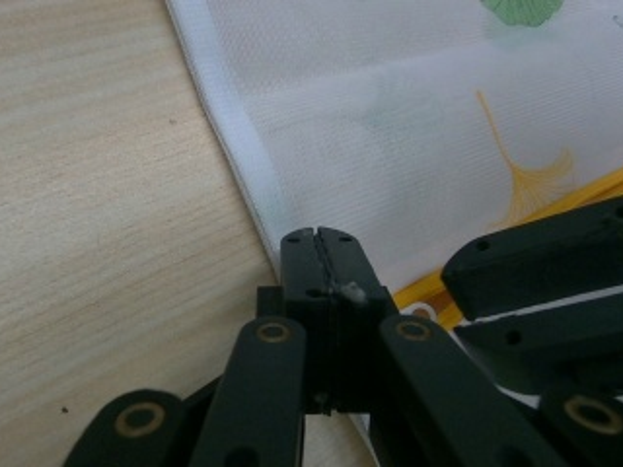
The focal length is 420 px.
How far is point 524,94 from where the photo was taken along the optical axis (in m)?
0.173

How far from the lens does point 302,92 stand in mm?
126

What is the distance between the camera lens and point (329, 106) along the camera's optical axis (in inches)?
5.10

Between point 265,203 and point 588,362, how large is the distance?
0.081 metres

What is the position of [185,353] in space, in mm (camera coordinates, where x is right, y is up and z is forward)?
(-31, -29, 101)

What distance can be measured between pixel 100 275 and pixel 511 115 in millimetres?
155

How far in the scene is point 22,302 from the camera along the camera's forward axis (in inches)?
3.41

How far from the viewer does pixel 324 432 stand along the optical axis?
112 millimetres

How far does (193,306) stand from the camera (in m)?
0.103

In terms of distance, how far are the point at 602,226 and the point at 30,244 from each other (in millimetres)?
128

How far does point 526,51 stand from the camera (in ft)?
0.581

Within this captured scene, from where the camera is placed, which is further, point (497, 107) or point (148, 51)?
point (497, 107)

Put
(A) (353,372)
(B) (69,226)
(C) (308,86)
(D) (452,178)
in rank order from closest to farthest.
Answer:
1. (A) (353,372)
2. (B) (69,226)
3. (C) (308,86)
4. (D) (452,178)

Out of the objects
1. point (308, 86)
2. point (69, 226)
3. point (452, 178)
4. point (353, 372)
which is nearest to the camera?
point (353, 372)

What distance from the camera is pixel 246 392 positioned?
0.164 feet

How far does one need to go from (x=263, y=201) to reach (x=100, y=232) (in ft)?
0.138

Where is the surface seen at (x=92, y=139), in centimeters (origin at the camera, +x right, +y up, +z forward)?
(-5.3, 2.3, 9.8)

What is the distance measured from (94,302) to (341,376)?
0.059 meters

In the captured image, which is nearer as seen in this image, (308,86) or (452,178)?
(308,86)

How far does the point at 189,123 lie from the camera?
11.0 centimetres

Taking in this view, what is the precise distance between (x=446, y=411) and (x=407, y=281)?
0.284ft

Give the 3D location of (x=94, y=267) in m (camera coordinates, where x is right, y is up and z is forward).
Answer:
(-0.050, -0.008, 0.094)
